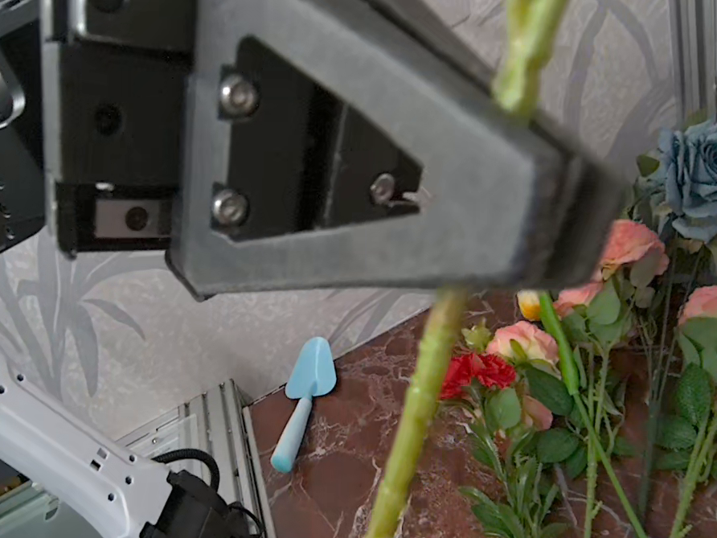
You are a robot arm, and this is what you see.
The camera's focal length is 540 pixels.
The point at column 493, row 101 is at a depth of 79 millimetres.
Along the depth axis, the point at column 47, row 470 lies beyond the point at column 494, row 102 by 295 millimetres.
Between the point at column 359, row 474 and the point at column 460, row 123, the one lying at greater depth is the point at column 359, row 474.
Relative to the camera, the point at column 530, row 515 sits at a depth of 468 millimetres.
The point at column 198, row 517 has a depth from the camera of 439 millimetres.
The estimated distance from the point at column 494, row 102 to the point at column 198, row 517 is 450 millimetres.
